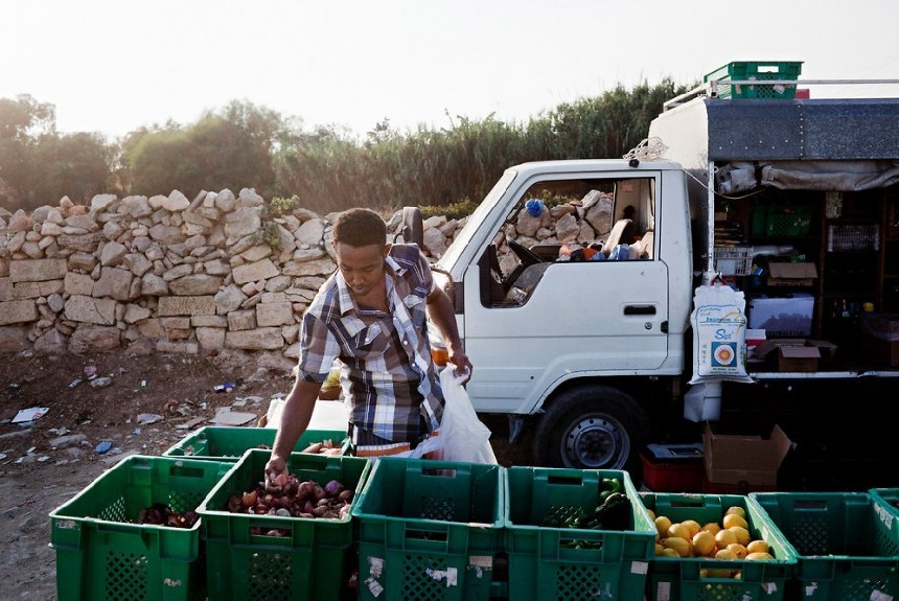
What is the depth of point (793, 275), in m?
5.309
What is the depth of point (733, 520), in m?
2.867
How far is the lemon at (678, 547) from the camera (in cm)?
271.3
